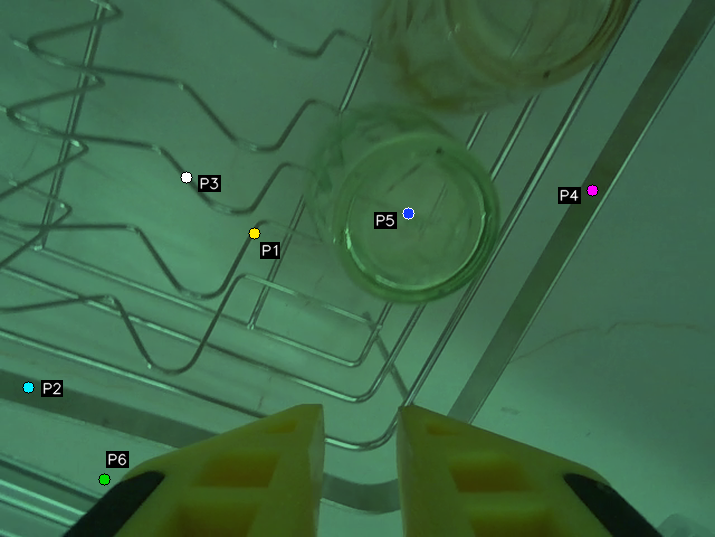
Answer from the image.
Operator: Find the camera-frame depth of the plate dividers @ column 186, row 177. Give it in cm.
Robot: 23 centimeters
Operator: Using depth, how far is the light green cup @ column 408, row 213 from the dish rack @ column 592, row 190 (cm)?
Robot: 10 centimeters
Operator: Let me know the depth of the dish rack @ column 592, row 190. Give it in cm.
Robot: 25 centimeters
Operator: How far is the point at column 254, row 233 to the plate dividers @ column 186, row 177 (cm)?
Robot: 5 centimeters
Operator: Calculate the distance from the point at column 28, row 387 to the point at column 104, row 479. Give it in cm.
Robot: 8 centimeters
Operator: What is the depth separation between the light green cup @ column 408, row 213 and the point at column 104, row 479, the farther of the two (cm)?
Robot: 5 centimeters
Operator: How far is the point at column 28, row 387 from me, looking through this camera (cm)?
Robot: 27 centimeters
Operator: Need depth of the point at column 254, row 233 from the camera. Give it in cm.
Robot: 24 centimeters
